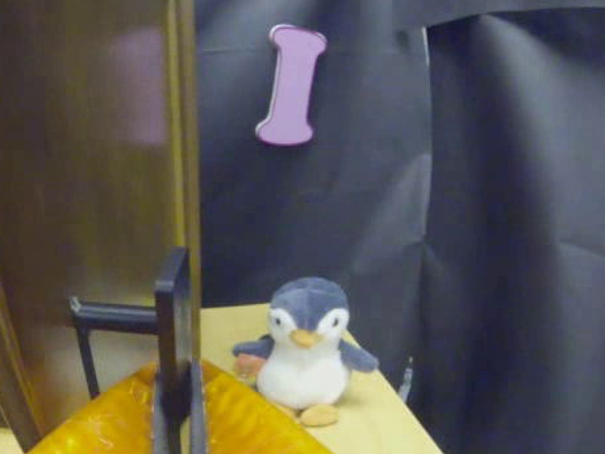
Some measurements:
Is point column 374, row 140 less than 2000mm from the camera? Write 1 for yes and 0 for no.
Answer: 1
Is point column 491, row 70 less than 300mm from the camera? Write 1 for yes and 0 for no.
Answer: 0
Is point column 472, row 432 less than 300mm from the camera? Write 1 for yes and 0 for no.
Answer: 0
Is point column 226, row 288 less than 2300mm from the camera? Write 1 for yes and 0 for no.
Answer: 1
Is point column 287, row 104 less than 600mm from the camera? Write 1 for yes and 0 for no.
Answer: 0
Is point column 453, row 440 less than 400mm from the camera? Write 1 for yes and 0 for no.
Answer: 0
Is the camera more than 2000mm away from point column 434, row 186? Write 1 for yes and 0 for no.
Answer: 0
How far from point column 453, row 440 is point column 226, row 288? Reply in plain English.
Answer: I get 716mm.
